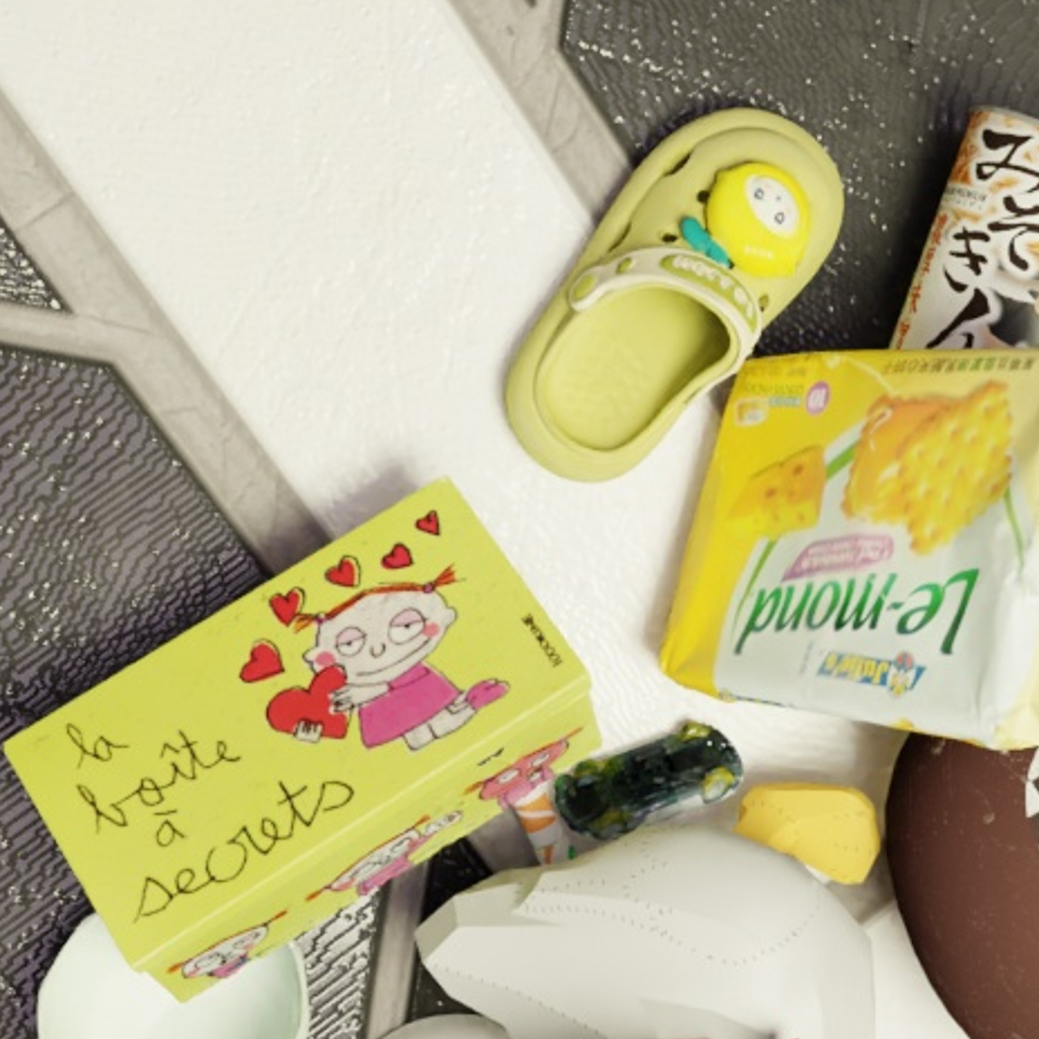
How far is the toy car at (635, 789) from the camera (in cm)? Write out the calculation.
Opposite edges: (560, 816), (736, 748)
Real size parallel to the image plane ≈ 8.8 cm
Size in pixels = √((736 − 560)² + (816 − 748)²) = 189 px
Focal length ≈ 2050 px
Distance = focal length × real size ÷ size in pixels = 2050 × 8.8 ÷ 189 = 95.4 cm
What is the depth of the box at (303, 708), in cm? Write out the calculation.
Opposite edges: (76, 881), (537, 598)
Real size parallel to the image plane ≈ 22.9 cm
Size in pixels = √((537 − 76)² + (881 − 598)²) = 541 px
Distance = focal length × real size ÷ size in pixels = 2050 × 22.9 ÷ 541 = 86.8 cm
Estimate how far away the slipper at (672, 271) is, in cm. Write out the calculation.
Opposite edges: (799, 126), (534, 459)
Real size parallel to the image plane ≈ 18.7 cm
Size in pixels = √((799 − 534)² + (459 − 126)²) = 426 px
Distance = focal length × real size ÷ size in pixels = 2050 × 18.7 ÷ 426 = 90.0 cm
